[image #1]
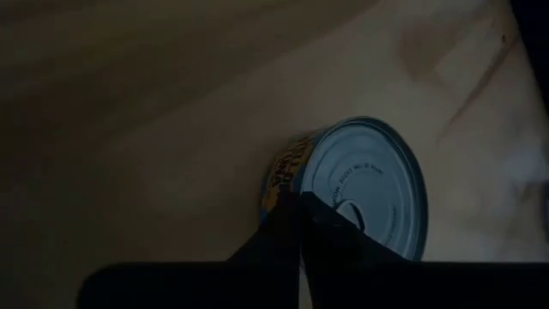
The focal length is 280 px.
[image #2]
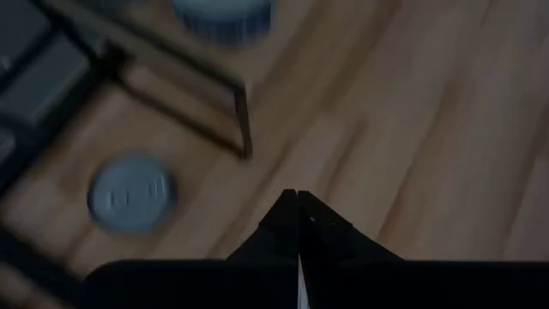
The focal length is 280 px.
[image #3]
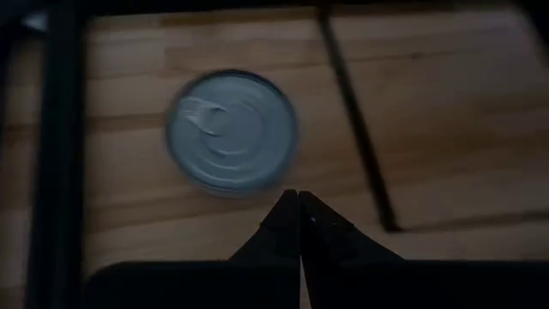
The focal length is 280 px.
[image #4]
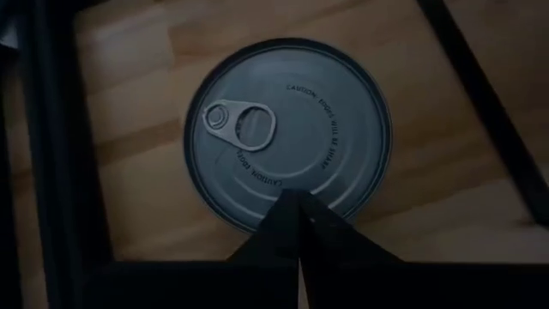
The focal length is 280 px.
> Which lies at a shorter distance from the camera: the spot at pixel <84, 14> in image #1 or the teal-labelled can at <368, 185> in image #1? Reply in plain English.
The spot at pixel <84, 14> in image #1 sits closer.
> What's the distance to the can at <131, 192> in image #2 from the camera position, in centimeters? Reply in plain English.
Roughly 29.0 centimeters.
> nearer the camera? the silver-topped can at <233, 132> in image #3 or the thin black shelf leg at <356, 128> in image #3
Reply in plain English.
Pretty sure it's the silver-topped can.
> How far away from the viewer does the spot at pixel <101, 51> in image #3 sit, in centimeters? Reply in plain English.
22.3 centimeters or so.
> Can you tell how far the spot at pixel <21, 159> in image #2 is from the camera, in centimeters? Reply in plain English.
Roughly 32.3 centimeters.
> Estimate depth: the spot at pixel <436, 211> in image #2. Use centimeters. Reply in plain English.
That's 33.3 centimeters.
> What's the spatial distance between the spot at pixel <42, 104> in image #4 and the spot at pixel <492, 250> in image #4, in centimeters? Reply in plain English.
My estimate is 23.1 centimeters.
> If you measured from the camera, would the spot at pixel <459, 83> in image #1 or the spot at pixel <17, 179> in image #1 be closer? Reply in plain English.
The spot at pixel <17, 179> in image #1 is nearer the lens.
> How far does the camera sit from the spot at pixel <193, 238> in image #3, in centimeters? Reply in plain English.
That's 18.8 centimeters.
